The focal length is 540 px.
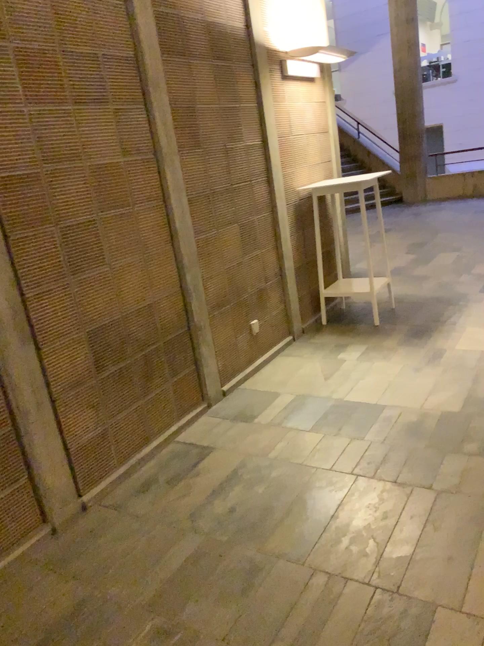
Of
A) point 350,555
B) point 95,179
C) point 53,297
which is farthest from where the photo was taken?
point 95,179

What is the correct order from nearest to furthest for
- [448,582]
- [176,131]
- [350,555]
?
[448,582] < [350,555] < [176,131]

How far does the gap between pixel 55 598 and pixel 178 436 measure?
120 cm

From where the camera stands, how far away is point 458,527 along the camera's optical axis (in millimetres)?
2035

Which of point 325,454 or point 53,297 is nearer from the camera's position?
point 53,297

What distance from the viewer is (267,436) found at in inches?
117

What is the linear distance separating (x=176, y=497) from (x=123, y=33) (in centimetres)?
233

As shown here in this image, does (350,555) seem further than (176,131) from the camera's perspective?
No

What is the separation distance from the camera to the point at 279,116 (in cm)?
413

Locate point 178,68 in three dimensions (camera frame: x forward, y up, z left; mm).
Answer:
(3137, 1447, 362)

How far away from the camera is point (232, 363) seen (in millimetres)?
3717

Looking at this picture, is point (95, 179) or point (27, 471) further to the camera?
point (95, 179)

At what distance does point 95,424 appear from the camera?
8.75ft

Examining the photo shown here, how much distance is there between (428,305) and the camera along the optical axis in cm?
468

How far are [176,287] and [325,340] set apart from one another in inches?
60.8

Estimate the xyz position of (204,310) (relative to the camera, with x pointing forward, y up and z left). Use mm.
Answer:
(3387, 35, 231)

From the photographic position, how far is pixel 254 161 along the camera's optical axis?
3902mm

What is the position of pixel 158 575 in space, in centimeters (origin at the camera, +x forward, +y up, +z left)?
(207, -100, 32)

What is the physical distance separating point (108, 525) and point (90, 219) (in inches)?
56.2

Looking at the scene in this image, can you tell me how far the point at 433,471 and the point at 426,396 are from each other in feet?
2.54

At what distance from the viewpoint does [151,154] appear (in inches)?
116

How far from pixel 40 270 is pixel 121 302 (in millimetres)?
525

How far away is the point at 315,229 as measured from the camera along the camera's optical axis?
15.6 ft
